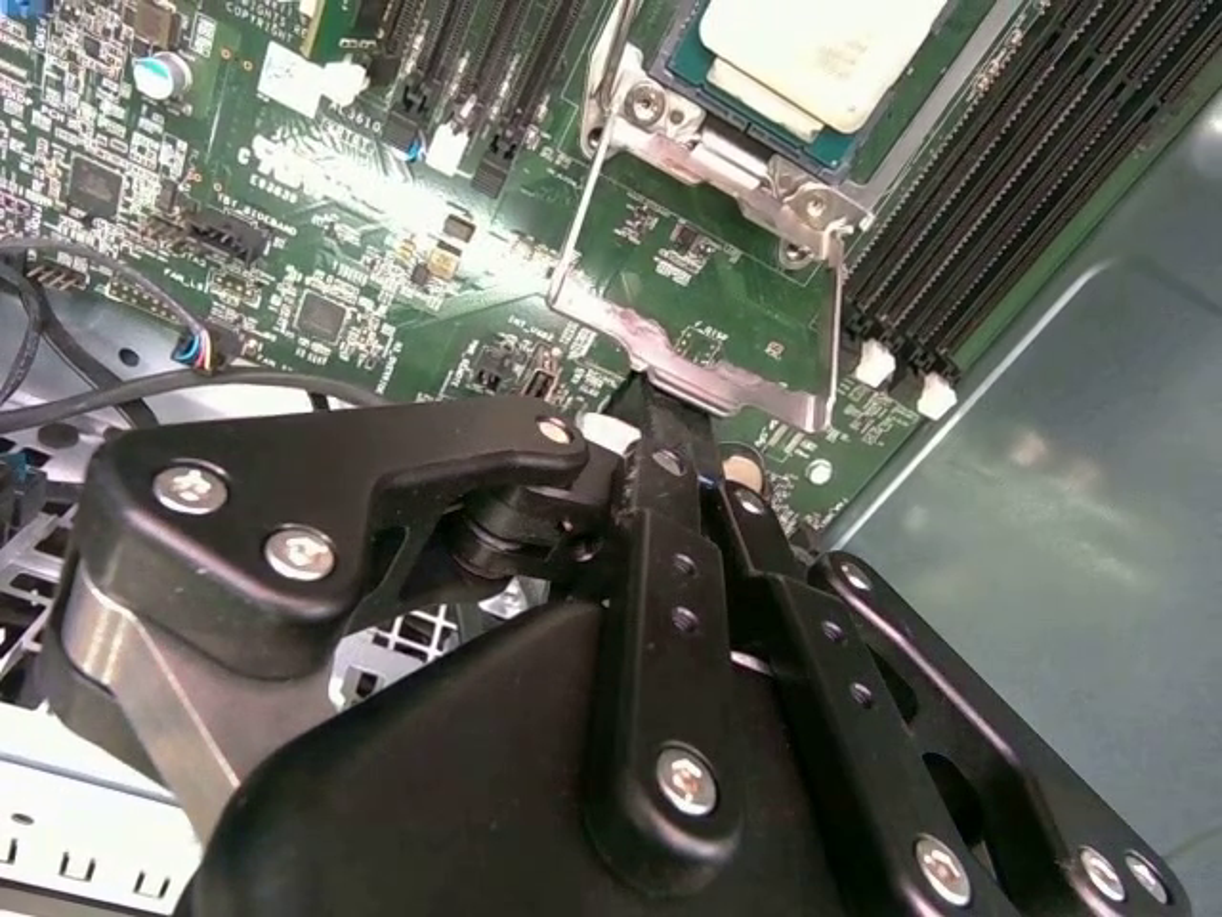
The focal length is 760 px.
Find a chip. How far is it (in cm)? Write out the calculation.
Location: (319, 316)
Endpoints: (300, 309), (342, 326)
Apparent size = √((342 − 300)² + (326 − 309)²) = 45 px
Real size ≈ 1.2 cm
Depth = focal length × real size ÷ apparent size = 760 × 1.2 ÷ 45 = 20.3 cm
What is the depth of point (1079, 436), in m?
0.171
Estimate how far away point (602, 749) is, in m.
0.065
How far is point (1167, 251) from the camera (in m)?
0.168
